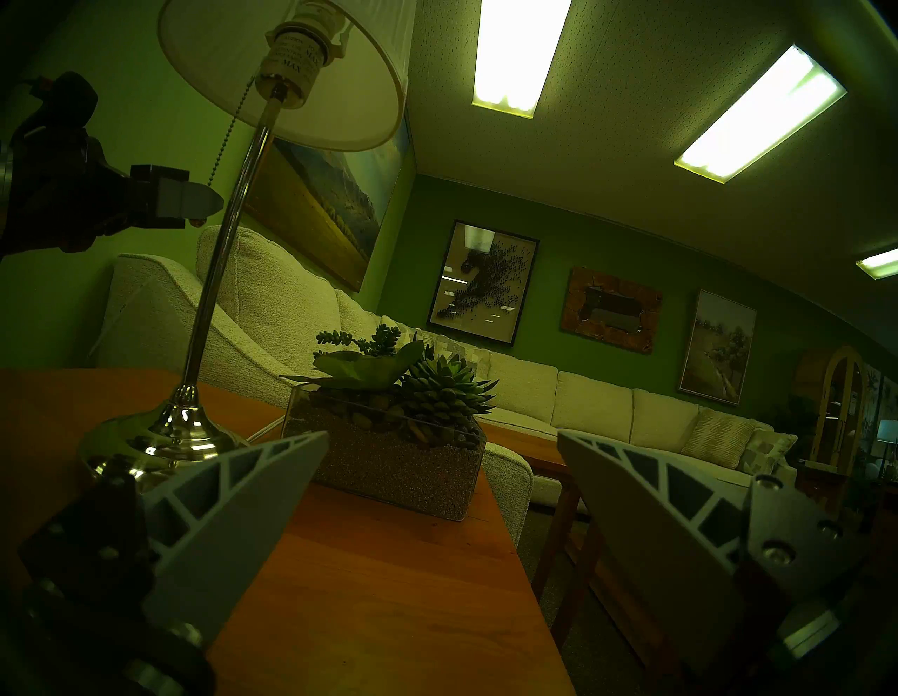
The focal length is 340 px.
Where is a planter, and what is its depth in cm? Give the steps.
Position in the image: (384, 455)
Edge pixels: (284, 421), (477, 475)
Apparent size = √((477 − 284)² + (475 − 421)²) = 200 px
Physical size ≈ 20.0 cm
Distance from the camera = focal length × physical size ÷ apparent size = 340 × 20.0 ÷ 200 = 34.0 cm
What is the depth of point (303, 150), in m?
1.190
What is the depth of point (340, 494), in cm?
32.5
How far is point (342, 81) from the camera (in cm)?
30.8
